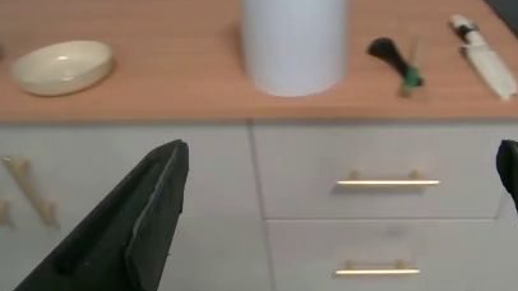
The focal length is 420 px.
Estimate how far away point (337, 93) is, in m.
0.540
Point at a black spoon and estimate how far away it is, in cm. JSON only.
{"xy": [387, 51], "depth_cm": 60.2}
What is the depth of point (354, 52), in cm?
63.1
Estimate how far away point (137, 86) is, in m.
0.570
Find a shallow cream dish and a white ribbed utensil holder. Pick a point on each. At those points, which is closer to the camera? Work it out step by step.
Shallow cream dish: pixel (64, 65), depth ≈ 62.1 cm
White ribbed utensil holder: pixel (291, 8), depth ≈ 46.4 cm
Depths: 46.4 < 62.1
Answer: white ribbed utensil holder
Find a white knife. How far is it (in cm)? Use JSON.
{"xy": [482, 54], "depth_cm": 60.2}
